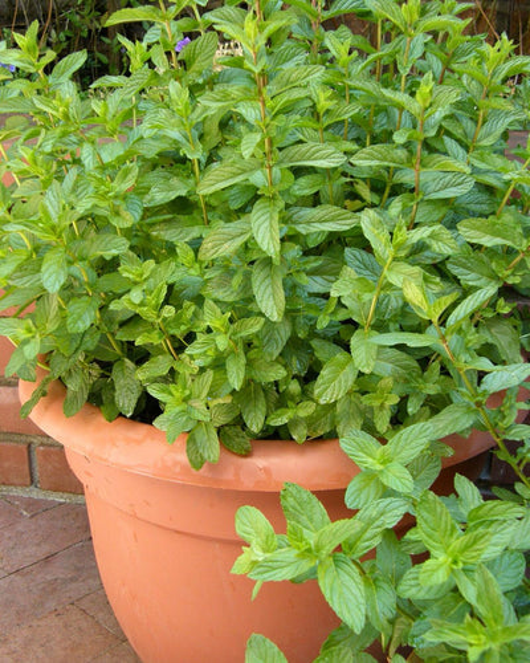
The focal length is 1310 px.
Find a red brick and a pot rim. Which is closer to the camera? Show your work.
Red brick: at (56, 471), depth ≈ 182.7 cm
Pot rim: at (229, 467), depth ≈ 116.5 cm
Comparison: 116.5 < 182.7
Closer: pot rim
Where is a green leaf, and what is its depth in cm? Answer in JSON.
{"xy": [343, 590], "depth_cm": 96.4}
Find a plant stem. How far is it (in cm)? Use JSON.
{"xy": [418, 170], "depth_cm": 116.5}
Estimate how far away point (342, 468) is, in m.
1.153
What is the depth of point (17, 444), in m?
1.830
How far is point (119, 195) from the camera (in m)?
1.189
